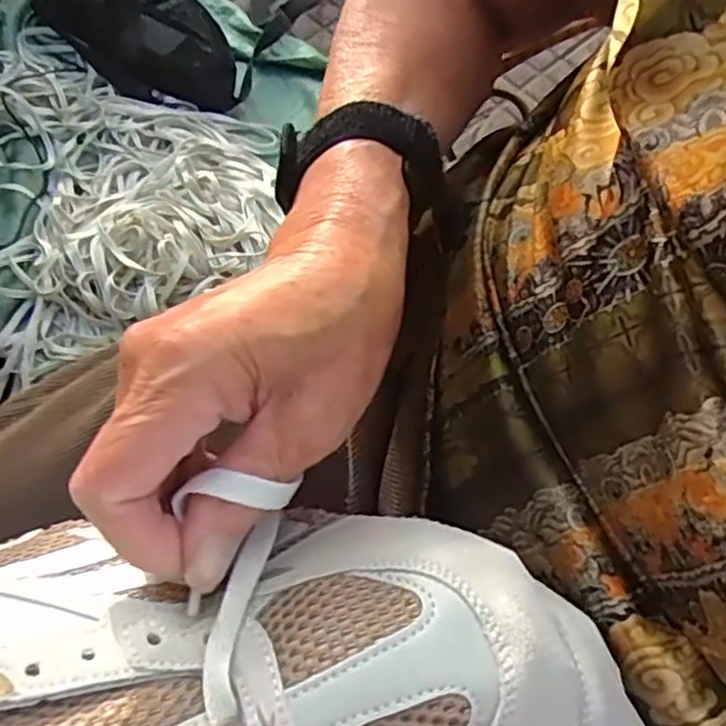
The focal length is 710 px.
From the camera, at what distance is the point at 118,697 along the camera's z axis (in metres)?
0.187

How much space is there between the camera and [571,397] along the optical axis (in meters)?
0.244

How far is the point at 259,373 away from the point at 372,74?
0.147 metres

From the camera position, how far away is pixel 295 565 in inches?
8.90

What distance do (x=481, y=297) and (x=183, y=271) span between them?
1.563ft

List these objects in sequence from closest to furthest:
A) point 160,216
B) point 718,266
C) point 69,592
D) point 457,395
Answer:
point 718,266 < point 69,592 < point 457,395 < point 160,216

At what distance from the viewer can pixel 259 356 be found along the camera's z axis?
0.195 m

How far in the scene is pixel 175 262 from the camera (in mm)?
696

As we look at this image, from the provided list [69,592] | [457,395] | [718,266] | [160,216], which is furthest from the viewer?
[160,216]

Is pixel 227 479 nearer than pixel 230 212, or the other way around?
pixel 227 479

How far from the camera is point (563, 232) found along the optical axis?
236 millimetres

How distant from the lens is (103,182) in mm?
770

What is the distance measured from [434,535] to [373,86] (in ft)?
0.561

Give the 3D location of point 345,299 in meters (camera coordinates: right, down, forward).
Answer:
(-0.006, -0.019, 0.214)

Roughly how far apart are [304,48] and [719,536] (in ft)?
2.683

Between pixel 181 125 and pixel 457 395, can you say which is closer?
pixel 457 395

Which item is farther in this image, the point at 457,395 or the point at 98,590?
the point at 457,395

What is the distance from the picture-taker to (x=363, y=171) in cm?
24.8

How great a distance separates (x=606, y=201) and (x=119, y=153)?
70.8 centimetres

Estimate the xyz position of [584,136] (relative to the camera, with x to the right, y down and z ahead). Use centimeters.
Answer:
(7.2, -7.4, 23.3)

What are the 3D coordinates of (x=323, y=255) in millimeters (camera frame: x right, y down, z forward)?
(-13, -34, 222)

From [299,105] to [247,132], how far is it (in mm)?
81

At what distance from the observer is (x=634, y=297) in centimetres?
22.0
